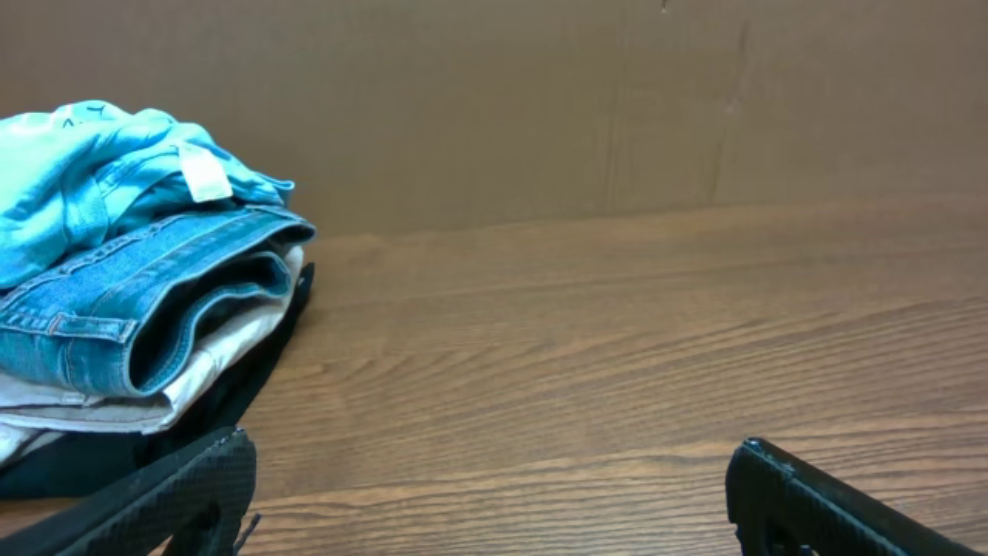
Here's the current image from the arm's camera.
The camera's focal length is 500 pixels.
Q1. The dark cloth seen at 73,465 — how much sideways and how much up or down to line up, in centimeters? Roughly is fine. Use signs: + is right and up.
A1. (-24, -15)

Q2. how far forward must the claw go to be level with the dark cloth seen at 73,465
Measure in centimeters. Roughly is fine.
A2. 13

